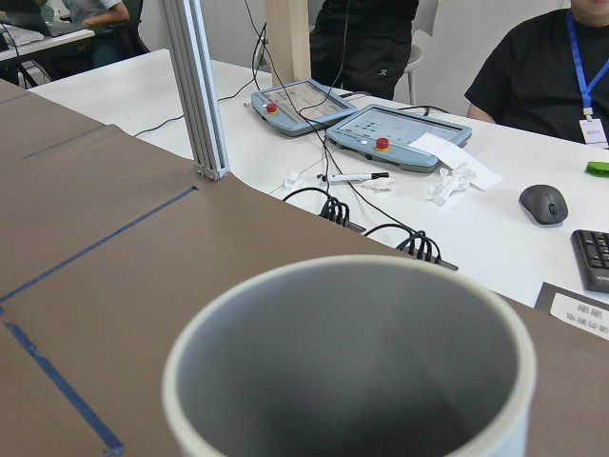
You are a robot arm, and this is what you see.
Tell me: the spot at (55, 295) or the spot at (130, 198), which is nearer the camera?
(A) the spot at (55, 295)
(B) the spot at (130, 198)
(A) the spot at (55, 295)

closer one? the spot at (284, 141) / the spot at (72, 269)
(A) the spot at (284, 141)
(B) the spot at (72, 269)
(B) the spot at (72, 269)

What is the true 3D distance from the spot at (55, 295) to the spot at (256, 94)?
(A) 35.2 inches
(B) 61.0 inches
(A) 35.2 inches

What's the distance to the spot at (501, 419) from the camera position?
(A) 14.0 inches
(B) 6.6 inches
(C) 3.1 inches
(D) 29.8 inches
(C) 3.1 inches

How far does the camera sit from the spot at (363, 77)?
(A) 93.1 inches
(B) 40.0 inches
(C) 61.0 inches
(C) 61.0 inches

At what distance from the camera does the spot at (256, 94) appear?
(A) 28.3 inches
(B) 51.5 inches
(B) 51.5 inches

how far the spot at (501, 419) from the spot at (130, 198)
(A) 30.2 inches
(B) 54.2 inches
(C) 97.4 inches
(A) 30.2 inches

